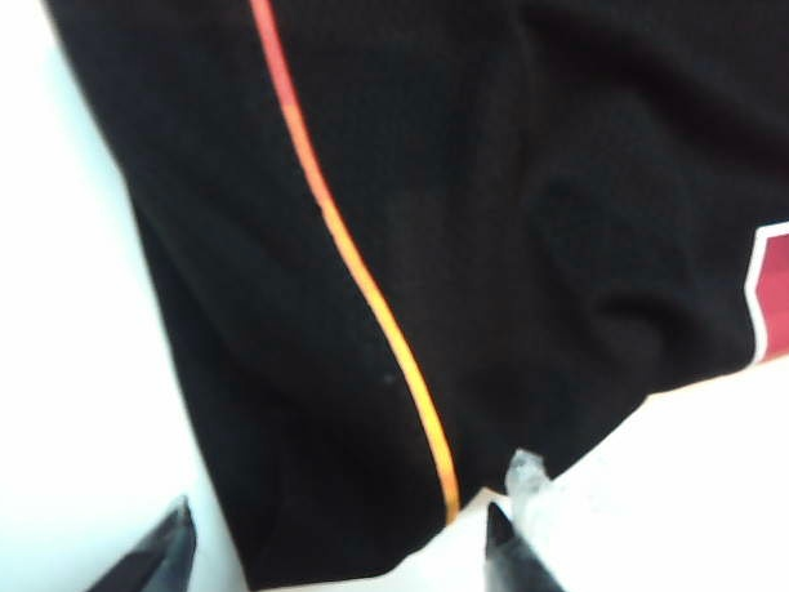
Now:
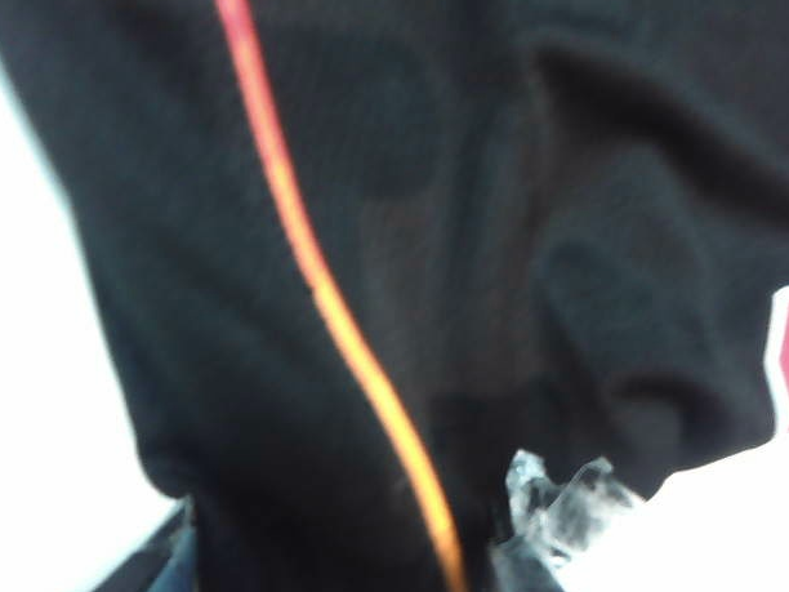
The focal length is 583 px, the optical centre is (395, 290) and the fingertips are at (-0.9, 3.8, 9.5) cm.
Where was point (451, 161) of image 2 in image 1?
[447, 107]
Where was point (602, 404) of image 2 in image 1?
[585, 321]
